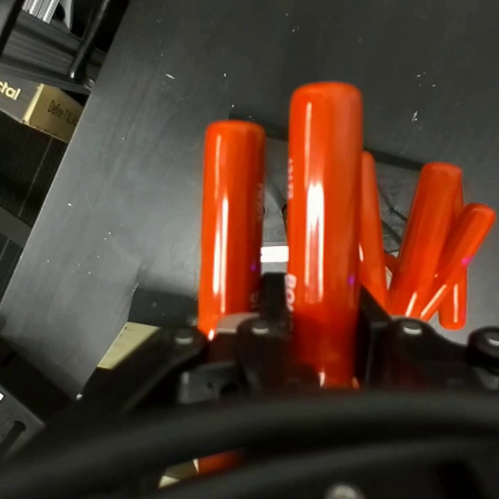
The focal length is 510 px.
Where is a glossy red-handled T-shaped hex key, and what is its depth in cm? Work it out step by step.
Location: (323, 286)
Opposite edges: (287, 233), (358, 234)
Size in pixels = √((358 − 287)² + (234 − 233)²) = 71 px
Real size ≈ 1.9 cm
Distance from the camera = focal length × real size ÷ size in pixels = 510 × 1.9 ÷ 71 = 13.6 cm
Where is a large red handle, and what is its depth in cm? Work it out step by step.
Location: (233, 137)
Opposite edges: (201, 228), (261, 231)
Size in pixels = √((261 − 201)² + (231 − 228)²) = 60 px
Real size ≈ 2.0 cm
Distance from the camera = focal length × real size ÷ size in pixels = 510 × 2.0 ÷ 60 = 17.0 cm
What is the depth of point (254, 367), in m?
0.106
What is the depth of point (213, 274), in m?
0.164
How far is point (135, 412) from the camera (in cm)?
9.7
